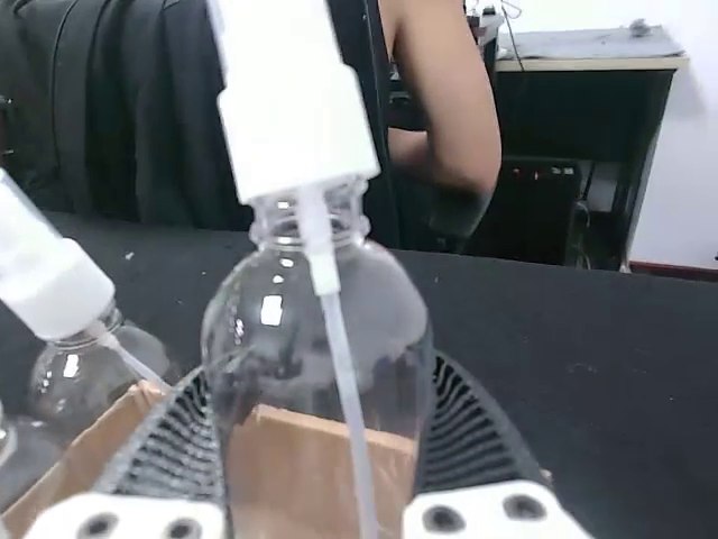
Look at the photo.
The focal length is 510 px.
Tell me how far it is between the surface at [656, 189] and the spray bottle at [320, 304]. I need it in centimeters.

around 163.2 cm

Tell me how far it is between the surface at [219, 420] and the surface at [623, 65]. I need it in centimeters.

around 136.9 cm

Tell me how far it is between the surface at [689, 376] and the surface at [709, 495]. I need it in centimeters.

around 6.3 cm

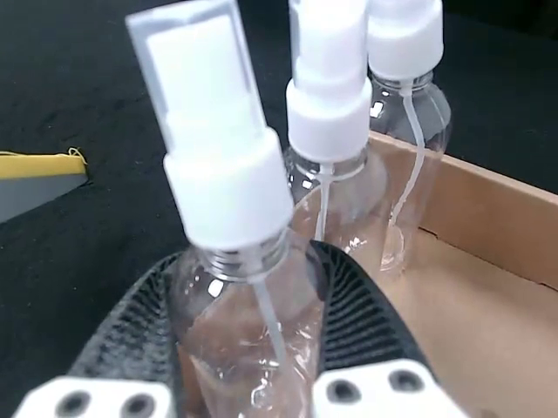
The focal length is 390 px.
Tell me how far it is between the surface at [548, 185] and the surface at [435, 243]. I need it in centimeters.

around 8.1 cm

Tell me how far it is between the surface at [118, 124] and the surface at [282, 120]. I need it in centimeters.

around 12.1 cm

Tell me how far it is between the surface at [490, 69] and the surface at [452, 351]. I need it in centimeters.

around 22.3 cm

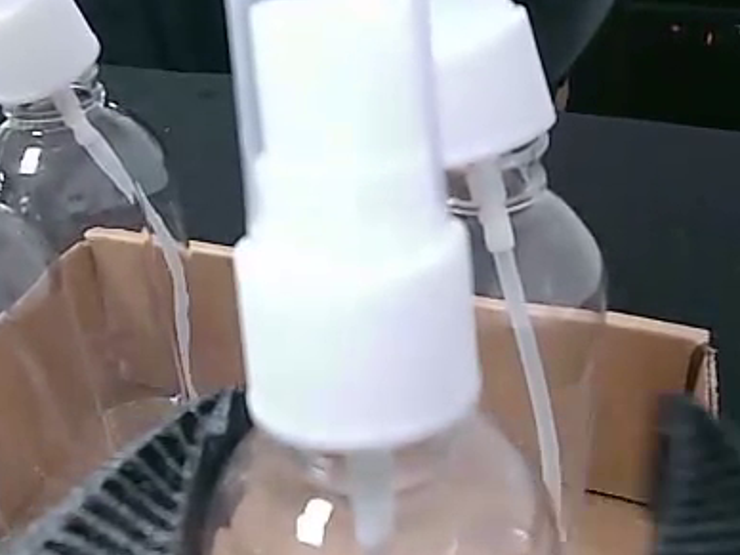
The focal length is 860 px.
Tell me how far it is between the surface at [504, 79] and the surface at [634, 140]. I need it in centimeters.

around 22.7 cm

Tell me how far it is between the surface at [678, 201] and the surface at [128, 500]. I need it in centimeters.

around 23.8 cm

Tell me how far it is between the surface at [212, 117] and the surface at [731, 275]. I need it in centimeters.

around 21.2 cm

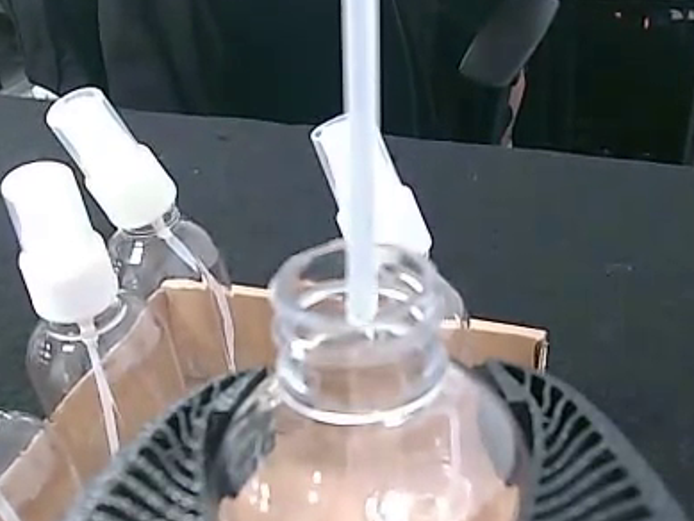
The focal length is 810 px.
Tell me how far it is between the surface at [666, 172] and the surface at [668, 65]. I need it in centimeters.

around 118.8 cm

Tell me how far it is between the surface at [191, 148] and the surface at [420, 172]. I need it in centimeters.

around 13.6 cm

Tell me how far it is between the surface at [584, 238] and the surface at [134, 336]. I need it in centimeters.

around 21.3 cm

